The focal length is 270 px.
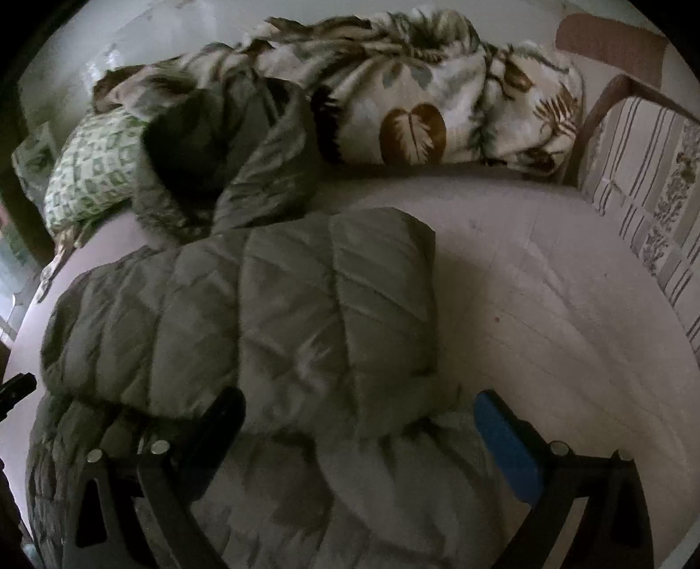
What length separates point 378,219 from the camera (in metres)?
0.22

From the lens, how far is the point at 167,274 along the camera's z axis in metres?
0.20

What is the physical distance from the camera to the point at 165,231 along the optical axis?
0.30 meters

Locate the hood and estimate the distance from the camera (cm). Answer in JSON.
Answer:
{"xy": [219, 151], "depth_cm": 34.3}

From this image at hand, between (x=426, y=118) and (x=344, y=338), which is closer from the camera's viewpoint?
(x=344, y=338)

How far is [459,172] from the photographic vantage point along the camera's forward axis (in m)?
0.45

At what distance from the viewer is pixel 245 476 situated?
0.13m

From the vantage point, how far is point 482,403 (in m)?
0.09

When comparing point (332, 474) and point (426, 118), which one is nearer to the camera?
point (332, 474)

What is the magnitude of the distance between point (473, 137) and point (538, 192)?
0.585ft

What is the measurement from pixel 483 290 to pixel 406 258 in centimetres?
12.2

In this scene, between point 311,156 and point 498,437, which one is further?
point 311,156

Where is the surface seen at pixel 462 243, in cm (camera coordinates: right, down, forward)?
(13.7, -5.2, 31.3)

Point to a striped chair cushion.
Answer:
(642,173)

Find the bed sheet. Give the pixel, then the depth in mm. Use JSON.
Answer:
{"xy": [553, 306], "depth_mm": 236}

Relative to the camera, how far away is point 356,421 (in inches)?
5.55

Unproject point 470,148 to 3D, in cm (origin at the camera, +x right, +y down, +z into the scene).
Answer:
(19.1, -22.5, 37.5)

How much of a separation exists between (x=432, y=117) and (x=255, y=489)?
499 mm

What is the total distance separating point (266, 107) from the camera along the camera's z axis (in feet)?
0.95

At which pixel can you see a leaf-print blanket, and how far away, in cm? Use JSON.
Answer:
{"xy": [419, 97], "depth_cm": 36.5}

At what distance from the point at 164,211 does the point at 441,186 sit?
420mm
